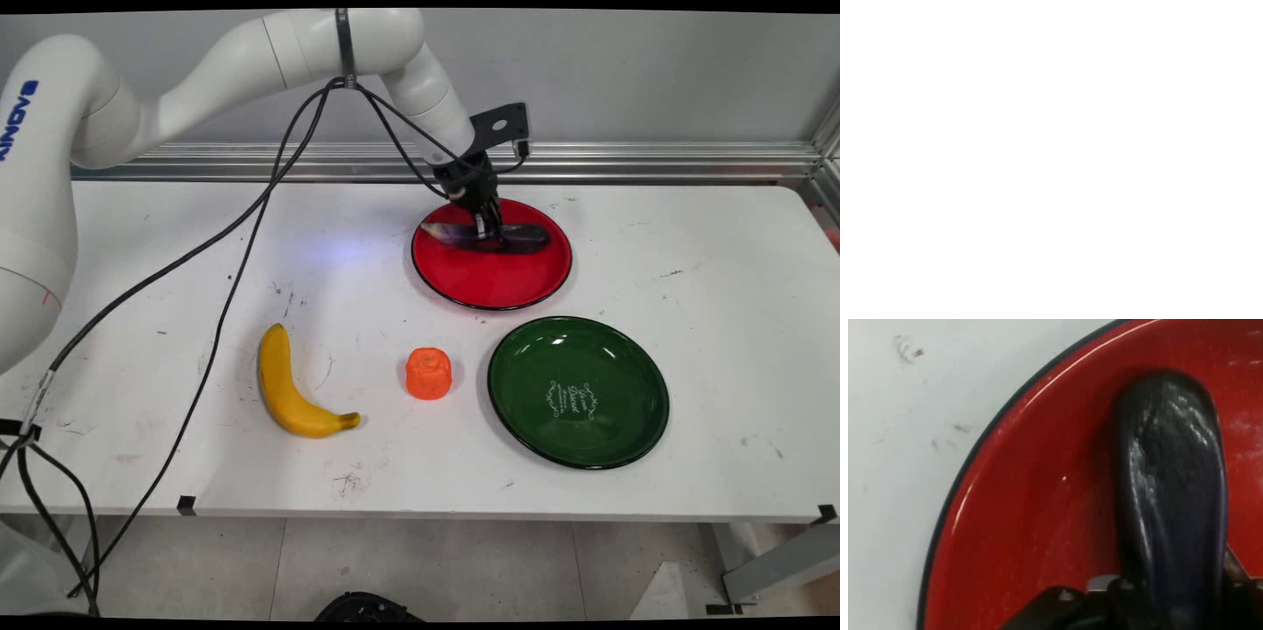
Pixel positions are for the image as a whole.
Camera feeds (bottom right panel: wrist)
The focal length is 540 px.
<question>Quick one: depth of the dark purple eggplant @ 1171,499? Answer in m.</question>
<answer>0.159</answer>
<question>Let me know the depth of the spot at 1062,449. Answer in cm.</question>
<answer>20.8</answer>
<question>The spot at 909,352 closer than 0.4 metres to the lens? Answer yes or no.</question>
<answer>Yes.</answer>
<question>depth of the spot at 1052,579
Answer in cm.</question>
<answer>21.0</answer>
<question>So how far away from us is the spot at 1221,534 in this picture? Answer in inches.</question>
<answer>6.3</answer>
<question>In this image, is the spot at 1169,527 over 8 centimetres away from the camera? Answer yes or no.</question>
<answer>Yes.</answer>
